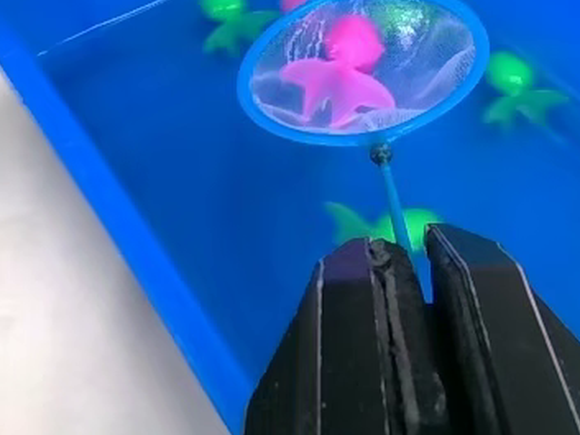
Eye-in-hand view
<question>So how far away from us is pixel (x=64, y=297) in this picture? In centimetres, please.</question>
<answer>approximately 22.9 cm</answer>
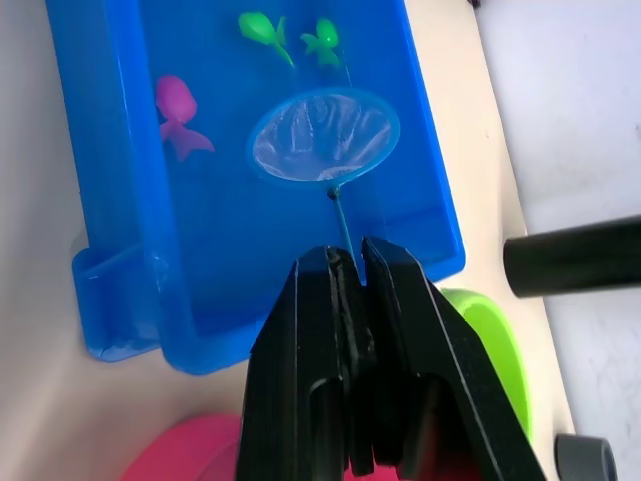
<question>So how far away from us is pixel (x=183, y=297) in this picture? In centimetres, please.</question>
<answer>approximately 10.7 cm</answer>
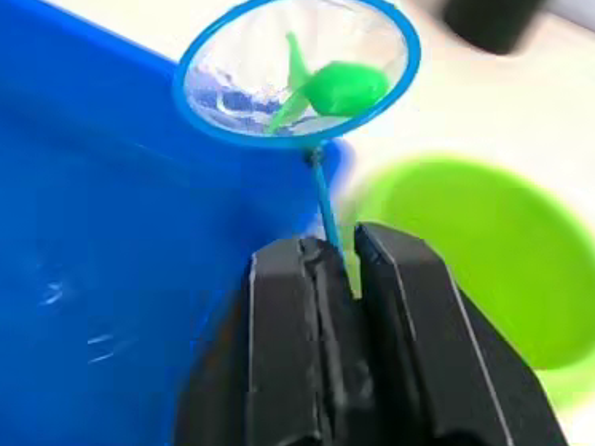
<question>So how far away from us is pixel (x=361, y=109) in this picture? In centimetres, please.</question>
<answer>approximately 18.8 cm</answer>
